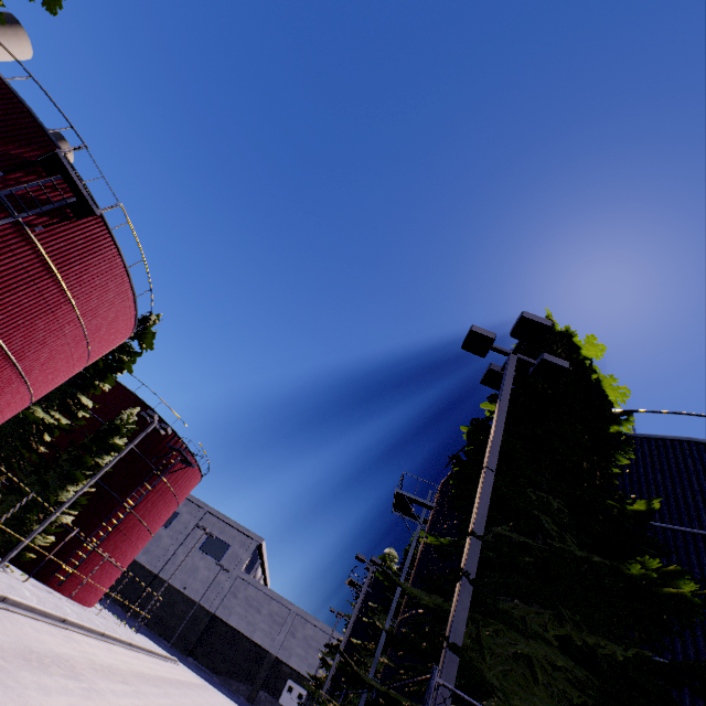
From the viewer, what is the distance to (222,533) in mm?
55375

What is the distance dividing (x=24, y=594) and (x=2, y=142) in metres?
20.3

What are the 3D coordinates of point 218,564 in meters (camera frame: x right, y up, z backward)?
(-19.15, -30.18, -50.44)

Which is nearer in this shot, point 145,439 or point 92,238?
point 92,238

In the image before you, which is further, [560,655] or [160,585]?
[160,585]

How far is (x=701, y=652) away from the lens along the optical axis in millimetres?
7188

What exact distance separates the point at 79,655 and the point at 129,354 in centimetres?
1923

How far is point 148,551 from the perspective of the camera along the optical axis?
5238 cm

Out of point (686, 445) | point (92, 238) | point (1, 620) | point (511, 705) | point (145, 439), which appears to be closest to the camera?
point (511, 705)

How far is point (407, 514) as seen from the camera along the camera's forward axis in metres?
19.0

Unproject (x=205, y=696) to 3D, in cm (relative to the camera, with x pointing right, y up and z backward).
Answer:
(-1085, -2531, -2600)

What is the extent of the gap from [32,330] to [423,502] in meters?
19.4

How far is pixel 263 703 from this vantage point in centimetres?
4344

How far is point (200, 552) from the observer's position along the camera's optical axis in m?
53.2

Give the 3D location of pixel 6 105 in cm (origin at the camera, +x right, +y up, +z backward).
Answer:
(-1352, 965, -1376)

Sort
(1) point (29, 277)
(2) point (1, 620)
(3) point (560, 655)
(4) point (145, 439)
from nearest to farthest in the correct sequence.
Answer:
(3) point (560, 655), (2) point (1, 620), (1) point (29, 277), (4) point (145, 439)

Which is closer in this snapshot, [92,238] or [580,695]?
[580,695]

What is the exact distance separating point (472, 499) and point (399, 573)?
20904 mm

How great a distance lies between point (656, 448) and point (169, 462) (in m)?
32.6

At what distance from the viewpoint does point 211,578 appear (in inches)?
2013

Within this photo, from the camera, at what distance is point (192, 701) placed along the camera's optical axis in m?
20.6

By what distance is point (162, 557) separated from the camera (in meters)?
51.7

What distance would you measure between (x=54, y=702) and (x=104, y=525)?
856 inches
